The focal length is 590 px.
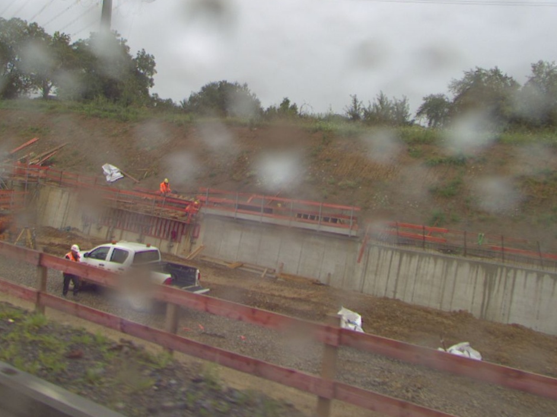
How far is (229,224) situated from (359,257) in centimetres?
805

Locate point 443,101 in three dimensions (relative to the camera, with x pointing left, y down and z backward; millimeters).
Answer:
(-14427, -9189, -53165)

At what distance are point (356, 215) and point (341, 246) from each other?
1813 millimetres

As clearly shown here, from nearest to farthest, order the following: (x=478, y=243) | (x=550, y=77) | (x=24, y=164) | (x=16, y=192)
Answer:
1. (x=478, y=243)
2. (x=16, y=192)
3. (x=24, y=164)
4. (x=550, y=77)

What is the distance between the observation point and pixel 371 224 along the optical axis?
100ft

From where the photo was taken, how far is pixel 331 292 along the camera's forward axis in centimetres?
2515

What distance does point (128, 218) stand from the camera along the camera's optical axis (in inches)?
1490

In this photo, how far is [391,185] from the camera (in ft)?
115

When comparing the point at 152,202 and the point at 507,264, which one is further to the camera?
the point at 152,202

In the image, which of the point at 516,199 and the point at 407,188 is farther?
the point at 407,188

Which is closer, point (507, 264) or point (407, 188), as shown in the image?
point (507, 264)

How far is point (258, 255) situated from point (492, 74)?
30.4 metres

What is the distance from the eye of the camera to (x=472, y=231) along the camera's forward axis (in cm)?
2843

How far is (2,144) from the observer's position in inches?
2114

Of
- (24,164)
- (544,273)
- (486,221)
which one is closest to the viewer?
(544,273)

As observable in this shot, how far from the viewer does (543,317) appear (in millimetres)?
26347

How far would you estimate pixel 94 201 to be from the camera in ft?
128

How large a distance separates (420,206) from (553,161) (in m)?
7.82

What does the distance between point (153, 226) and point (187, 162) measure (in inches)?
288

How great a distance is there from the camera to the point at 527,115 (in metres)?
45.1

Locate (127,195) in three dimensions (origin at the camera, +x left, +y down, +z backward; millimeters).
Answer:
(10751, -859, -40756)

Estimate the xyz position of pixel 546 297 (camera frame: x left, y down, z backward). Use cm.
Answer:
(-1121, 358, -2642)

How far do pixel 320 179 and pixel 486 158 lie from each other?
9.60m
